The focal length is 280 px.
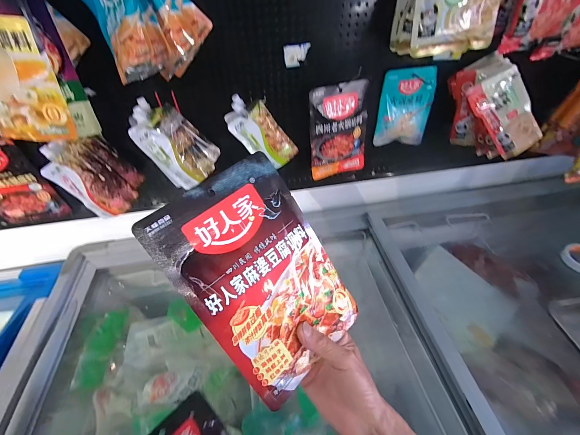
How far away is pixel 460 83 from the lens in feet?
2.104

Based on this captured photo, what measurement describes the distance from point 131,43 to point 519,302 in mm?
1063

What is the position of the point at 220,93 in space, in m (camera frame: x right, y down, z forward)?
(-0.187, -0.331, 0.738)

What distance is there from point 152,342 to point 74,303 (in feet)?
0.781

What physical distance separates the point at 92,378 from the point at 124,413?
0.110 m

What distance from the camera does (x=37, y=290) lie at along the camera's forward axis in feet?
2.455

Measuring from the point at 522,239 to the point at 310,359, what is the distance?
131.9 centimetres

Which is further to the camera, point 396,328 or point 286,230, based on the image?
point 396,328

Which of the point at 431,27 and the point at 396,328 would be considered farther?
the point at 396,328

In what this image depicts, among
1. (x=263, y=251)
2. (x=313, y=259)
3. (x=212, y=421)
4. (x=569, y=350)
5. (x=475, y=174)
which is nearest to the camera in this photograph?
(x=263, y=251)

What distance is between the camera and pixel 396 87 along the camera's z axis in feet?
2.082

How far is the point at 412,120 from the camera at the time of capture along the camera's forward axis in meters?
0.690

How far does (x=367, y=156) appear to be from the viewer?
0.772 metres

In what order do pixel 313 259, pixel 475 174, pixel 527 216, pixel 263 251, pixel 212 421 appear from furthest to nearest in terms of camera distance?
1. pixel 527 216
2. pixel 475 174
3. pixel 212 421
4. pixel 313 259
5. pixel 263 251

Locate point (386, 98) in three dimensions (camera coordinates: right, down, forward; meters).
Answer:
(0.228, -0.282, 0.654)

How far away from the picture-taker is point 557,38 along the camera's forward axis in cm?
58.1

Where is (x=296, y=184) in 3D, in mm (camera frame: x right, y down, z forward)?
(18, -96, 801)

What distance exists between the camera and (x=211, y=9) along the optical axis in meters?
0.635

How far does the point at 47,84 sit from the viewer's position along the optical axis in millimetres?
407

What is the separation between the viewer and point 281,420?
60.8 cm

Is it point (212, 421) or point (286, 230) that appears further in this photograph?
point (212, 421)

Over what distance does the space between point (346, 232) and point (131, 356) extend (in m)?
0.669

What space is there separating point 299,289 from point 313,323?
0.050 m
